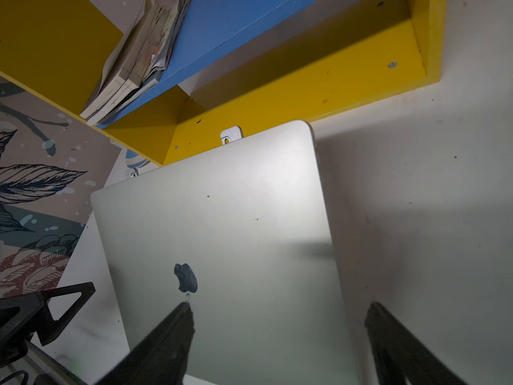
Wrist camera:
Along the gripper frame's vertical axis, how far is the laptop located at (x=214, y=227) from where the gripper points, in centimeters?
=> Down by 2.3 cm.
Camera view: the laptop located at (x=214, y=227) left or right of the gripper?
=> Left.
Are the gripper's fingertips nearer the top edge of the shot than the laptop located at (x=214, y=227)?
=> No.
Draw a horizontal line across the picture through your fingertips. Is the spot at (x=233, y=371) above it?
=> No.
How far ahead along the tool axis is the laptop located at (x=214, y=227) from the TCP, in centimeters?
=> 9.1 cm.
